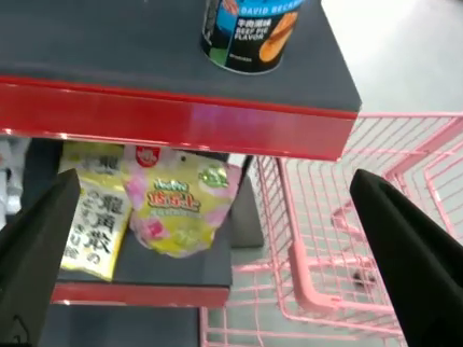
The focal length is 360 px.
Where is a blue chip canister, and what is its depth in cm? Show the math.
Location: (248, 25)
Edge pixels: (201, 37), (289, 37)
Size in pixels = 289 - 201 = 88 px
Actual size ~ 6.3 cm
Depth = focal length * actual size / size in pixels = 360 * 6.3 / 88 = 25.8 cm
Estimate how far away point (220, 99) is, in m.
0.256
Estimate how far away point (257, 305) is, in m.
1.084
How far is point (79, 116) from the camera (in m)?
0.255
